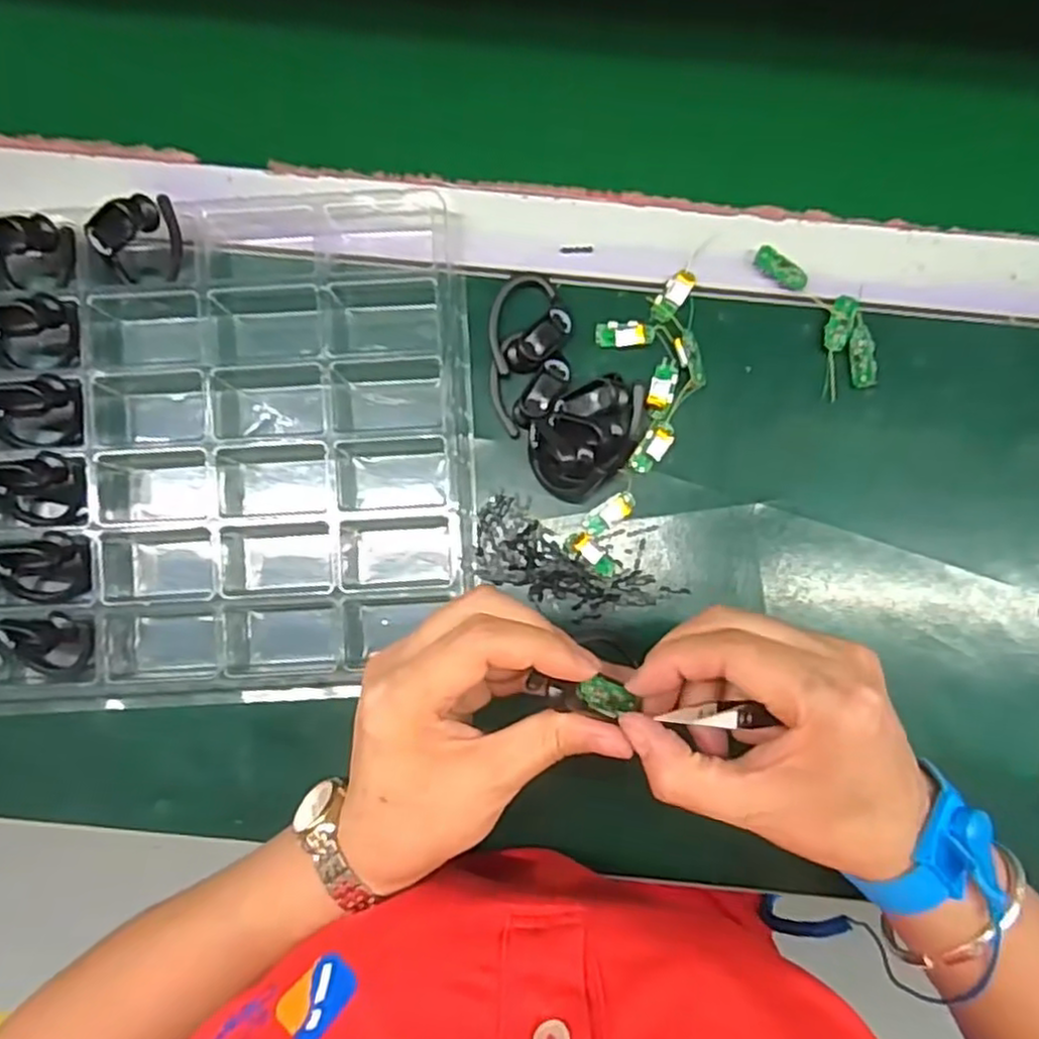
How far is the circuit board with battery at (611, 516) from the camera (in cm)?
36.0
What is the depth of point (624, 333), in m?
0.357
